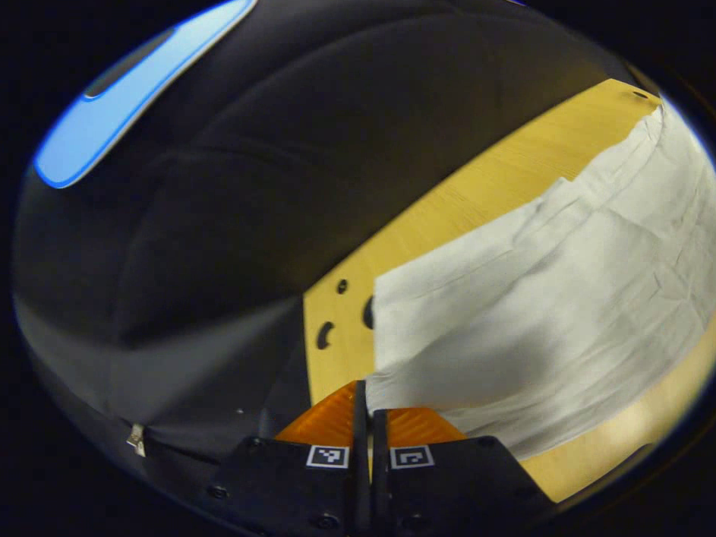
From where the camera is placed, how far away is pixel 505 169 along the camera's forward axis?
257 millimetres

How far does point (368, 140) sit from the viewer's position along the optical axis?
0.710 ft

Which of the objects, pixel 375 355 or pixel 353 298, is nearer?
pixel 375 355

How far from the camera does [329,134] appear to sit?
0.20 metres

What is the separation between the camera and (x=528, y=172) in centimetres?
22.8

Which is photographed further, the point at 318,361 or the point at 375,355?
the point at 318,361

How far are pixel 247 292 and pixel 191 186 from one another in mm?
201

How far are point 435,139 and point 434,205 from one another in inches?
4.19

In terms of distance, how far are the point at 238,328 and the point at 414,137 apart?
0.41m

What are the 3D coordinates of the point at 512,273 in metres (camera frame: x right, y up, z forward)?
(0.141, -0.005, 0.190)

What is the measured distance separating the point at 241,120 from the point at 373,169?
154mm

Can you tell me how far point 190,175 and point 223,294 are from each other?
20.5cm

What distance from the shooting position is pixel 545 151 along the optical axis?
0.718 ft

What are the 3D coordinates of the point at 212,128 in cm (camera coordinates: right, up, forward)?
(-12.6, 13.5, 14.7)

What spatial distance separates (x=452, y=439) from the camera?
0.07 metres

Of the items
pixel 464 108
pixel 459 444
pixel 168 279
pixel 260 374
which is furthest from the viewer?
pixel 260 374

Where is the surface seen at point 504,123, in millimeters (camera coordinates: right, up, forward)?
(203, 238, 239)

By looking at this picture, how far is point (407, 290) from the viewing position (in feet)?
0.87

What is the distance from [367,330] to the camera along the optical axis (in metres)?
0.28

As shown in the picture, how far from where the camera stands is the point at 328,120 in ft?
0.60

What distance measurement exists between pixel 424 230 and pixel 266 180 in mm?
201

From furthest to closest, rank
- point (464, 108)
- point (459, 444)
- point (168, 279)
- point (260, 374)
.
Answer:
point (260, 374), point (168, 279), point (464, 108), point (459, 444)

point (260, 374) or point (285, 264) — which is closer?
point (285, 264)
